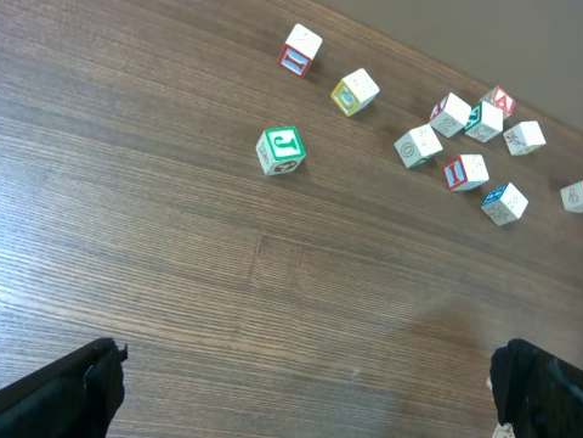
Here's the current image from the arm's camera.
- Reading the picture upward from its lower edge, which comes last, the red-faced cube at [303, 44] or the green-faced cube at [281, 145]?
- the red-faced cube
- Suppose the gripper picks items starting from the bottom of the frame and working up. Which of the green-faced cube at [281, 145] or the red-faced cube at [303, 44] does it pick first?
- the green-faced cube
